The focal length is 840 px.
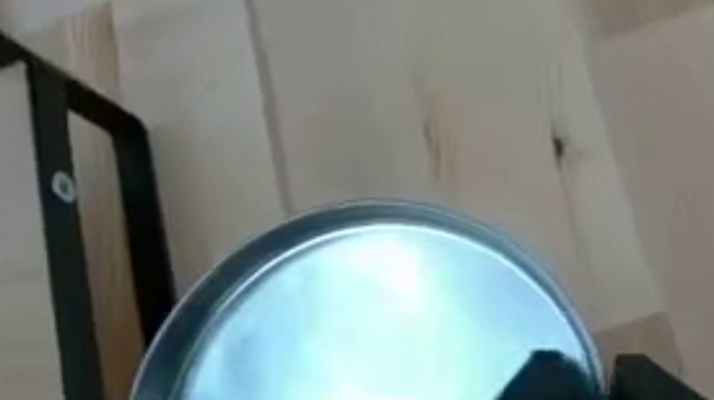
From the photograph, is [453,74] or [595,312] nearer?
[595,312]

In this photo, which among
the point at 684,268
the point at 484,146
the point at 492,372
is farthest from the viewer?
the point at 484,146

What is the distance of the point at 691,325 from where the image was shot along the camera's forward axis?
18.3 centimetres

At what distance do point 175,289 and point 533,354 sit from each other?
0.152 m

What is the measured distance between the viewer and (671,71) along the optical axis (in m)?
0.203

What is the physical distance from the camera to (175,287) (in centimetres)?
23.9

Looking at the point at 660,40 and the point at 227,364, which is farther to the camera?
the point at 660,40

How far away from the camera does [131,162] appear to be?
0.827 feet

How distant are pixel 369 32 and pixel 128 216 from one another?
0.275 ft

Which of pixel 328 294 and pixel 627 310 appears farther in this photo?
pixel 627 310

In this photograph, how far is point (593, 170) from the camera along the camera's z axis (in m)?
0.203

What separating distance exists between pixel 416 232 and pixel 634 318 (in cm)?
9.4

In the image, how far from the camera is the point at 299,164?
236mm

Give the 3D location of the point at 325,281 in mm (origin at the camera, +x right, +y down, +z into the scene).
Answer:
(-4, 11, 118)

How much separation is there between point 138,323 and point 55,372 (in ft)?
0.137

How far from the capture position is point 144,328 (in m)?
0.232

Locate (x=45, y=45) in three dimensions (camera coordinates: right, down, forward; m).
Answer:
(-0.094, -0.047, 0.284)

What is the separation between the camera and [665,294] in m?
0.187

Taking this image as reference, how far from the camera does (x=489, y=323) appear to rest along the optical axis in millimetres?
109

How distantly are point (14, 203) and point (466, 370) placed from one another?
141 mm

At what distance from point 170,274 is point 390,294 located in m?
0.137

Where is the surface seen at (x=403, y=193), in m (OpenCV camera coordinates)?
(0.013, -0.002, 0.221)

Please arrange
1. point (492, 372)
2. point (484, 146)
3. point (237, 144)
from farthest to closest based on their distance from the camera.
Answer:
point (237, 144) → point (484, 146) → point (492, 372)
